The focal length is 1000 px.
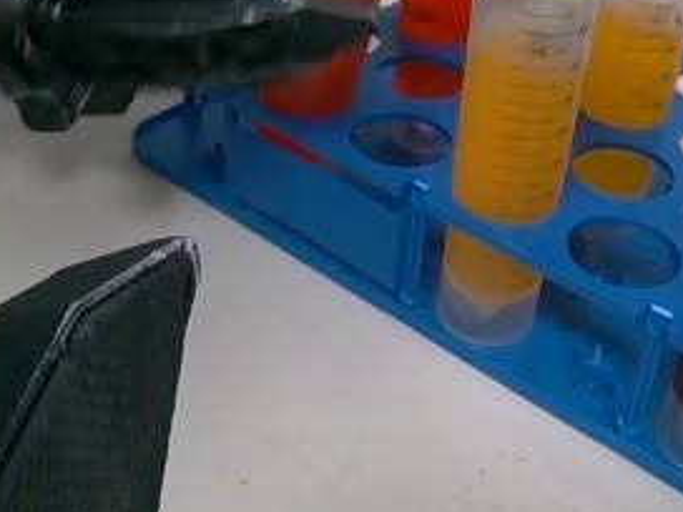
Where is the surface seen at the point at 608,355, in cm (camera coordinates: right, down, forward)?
(7.3, 2.7, 26.5)

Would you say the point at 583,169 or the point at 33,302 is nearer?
the point at 33,302

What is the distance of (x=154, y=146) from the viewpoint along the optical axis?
336mm

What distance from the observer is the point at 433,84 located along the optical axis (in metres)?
0.305

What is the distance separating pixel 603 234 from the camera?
253 millimetres

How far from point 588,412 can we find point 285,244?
104 mm

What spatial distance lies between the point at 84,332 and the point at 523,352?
0.205m

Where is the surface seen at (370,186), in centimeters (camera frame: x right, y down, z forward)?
(0.8, -1.9, 27.2)

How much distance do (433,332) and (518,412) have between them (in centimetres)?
3.3

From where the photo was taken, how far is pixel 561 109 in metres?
0.229

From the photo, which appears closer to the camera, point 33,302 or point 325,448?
point 33,302

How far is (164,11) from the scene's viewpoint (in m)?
0.247

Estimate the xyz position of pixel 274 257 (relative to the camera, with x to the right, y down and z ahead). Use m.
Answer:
(-0.019, 0.000, 0.302)

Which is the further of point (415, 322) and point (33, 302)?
point (415, 322)

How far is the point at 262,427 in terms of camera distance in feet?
0.825

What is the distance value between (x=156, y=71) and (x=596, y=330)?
137 mm

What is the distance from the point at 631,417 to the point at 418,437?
0.175 ft

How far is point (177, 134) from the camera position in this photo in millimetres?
340

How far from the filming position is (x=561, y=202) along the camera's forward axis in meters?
0.254

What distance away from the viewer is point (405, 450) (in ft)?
0.811

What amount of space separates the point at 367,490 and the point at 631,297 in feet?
0.254
